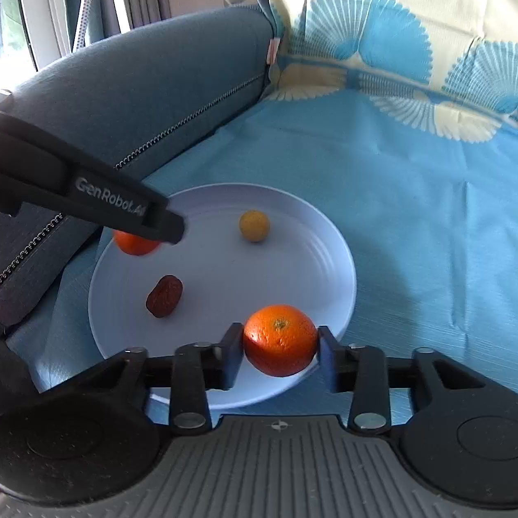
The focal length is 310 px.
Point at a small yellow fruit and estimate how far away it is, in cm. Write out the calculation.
Pixel: (254, 225)
Opposite edges: (239, 219), (268, 232)
Size in pixels = sqrt((268 - 239)^2 + (232 - 219)^2) = 32 px
Real size: about 2.7 cm
Depth = focal length * real size / size in pixels = 310 * 2.7 / 32 = 26.2 cm
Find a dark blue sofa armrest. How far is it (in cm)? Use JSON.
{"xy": [140, 100], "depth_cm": 28.2}
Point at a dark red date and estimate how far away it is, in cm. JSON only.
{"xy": [163, 296], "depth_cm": 20.8}
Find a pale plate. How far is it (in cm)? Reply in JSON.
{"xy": [283, 255], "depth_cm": 24.7}
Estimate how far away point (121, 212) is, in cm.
8.5
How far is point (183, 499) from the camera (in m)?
0.035
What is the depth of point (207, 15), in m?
0.378
